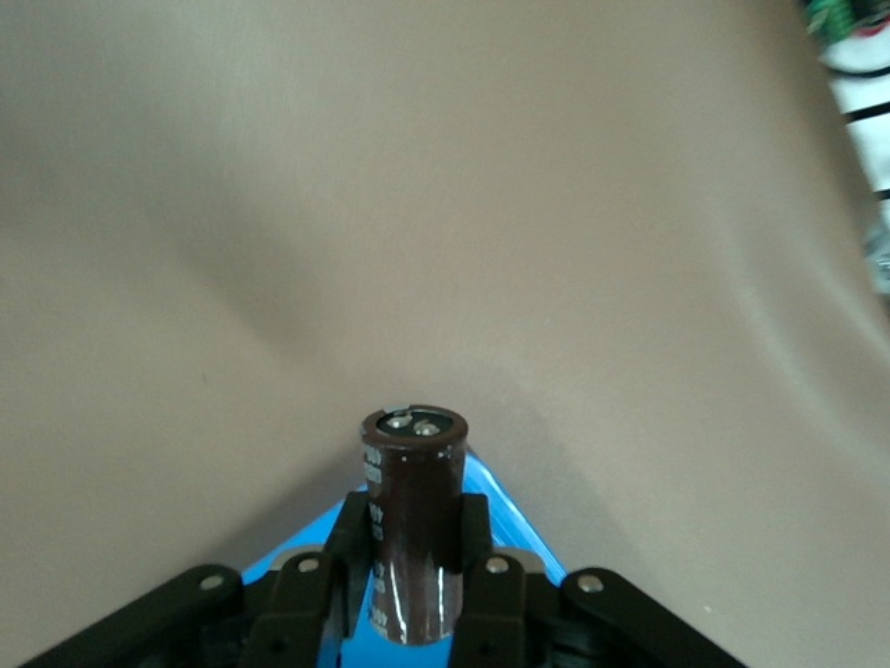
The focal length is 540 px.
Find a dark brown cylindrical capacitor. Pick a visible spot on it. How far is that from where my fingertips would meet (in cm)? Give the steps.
Where the fingertips would meet: at (415, 543), depth: about 16.4 cm
Dark brown cylindrical capacitor: at (415, 444), depth: about 13.5 cm
Forward = object depth - fingertip depth = 13.5 - 16.4 = -2.9 cm
Right of the fingertips: about 0.2 cm
Down from the fingertips: about -3.6 cm
Distance = sqrt(forward^2 + right^2 + down^2) = sqrt((-2.9)^2 + 0.2^2 + (-3.6)^2) = 4.6 cm
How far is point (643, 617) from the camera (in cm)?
9.9
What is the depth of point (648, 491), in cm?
34.5
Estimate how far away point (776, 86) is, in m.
0.312
